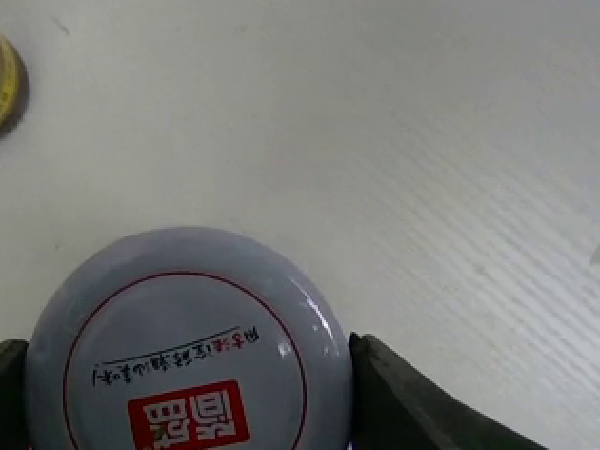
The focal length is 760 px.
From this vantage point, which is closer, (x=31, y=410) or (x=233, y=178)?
(x=31, y=410)

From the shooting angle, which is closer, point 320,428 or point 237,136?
point 320,428

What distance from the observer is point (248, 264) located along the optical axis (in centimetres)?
13.5

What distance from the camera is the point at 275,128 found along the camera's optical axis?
0.881 ft

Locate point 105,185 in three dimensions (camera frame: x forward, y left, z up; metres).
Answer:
(0.268, 0.071, 0.014)

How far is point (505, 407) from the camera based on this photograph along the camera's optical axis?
0.256 metres

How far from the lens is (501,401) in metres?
0.257

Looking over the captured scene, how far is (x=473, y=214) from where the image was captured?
0.263 metres

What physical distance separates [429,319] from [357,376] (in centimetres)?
12.7

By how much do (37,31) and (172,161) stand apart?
2.85 inches

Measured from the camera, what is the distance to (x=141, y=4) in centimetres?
27.5

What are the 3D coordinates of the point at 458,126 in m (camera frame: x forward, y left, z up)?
(0.267, -0.053, 0.033)

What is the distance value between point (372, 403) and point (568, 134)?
0.562 ft

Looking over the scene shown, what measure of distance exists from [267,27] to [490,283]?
0.388ft

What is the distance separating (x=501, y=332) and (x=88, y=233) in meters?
0.148

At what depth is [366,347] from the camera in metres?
0.138

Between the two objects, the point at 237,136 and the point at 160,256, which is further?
the point at 237,136

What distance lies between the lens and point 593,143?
0.265 meters

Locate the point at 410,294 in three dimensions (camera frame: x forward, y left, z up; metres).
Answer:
(0.261, -0.037, -0.024)

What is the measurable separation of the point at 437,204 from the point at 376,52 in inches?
2.26

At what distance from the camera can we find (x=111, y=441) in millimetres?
131
